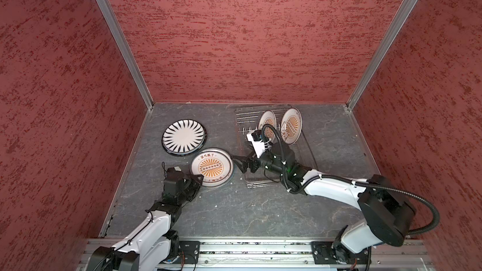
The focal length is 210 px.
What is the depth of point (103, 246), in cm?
44.5
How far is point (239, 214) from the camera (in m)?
0.847
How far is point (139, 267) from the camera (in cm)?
44.4
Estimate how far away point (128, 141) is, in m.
1.059
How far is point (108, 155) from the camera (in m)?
0.891
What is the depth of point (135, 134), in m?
1.132
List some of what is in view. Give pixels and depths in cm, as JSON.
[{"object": "brown rimmed cream plate", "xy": [181, 141], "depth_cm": 103.9}, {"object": "white blue striped plate", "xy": [182, 137], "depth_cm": 106.0}, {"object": "white plate blue rim", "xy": [291, 124], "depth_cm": 103.1}]
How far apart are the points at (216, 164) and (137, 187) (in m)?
0.356
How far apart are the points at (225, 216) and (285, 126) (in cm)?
50.0
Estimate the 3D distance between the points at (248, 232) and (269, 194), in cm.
17.8
